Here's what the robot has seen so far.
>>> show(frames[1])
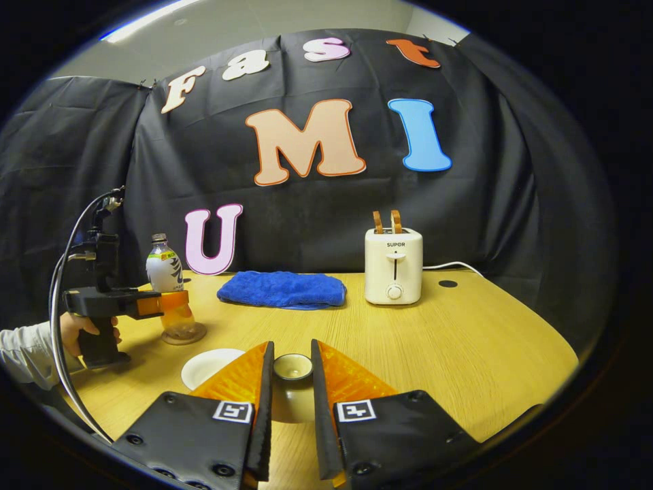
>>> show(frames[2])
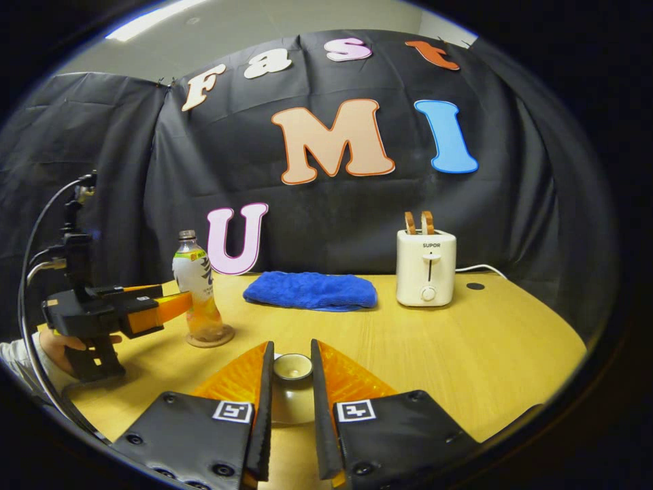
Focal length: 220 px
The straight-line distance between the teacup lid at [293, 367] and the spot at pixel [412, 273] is 35.9 cm.
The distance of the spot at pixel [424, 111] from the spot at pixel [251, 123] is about 66.6 cm.
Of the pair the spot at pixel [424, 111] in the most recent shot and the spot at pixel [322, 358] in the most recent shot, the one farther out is the spot at pixel [424, 111] in the most recent shot.
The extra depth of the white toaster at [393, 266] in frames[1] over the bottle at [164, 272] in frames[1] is 14.9 cm.
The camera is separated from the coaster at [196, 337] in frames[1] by 30.3 cm.
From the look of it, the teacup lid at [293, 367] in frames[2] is 11.9 cm from the camera.
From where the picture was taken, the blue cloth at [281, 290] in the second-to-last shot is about 51.5 cm away.
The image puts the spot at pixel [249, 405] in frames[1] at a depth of 5.7 cm.
